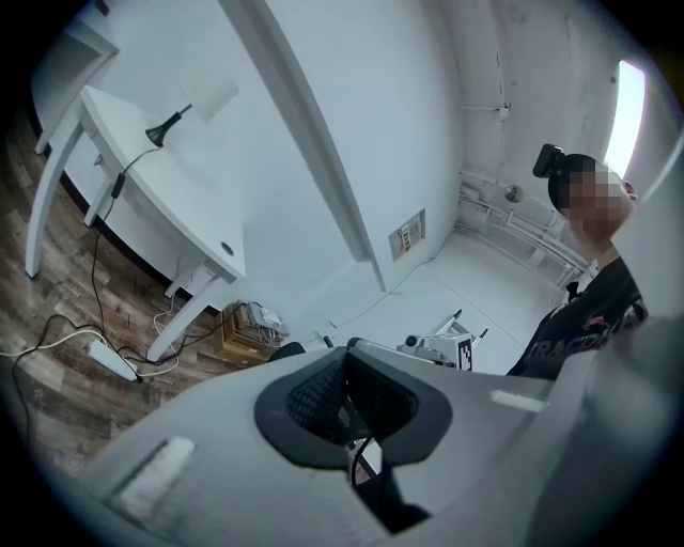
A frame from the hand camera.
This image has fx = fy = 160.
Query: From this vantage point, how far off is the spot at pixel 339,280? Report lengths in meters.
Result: The depth is 1.603 m.
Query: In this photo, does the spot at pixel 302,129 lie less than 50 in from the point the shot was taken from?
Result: yes
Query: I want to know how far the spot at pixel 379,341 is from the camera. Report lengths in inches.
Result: Roughly 68.4 in.
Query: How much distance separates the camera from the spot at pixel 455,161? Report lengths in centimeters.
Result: The camera is 141.8 cm from the spot at pixel 455,161.
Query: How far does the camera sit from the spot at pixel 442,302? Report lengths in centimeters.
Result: 177.3 cm from the camera.
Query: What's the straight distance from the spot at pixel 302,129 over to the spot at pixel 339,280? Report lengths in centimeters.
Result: Straight line: 127.5 cm.
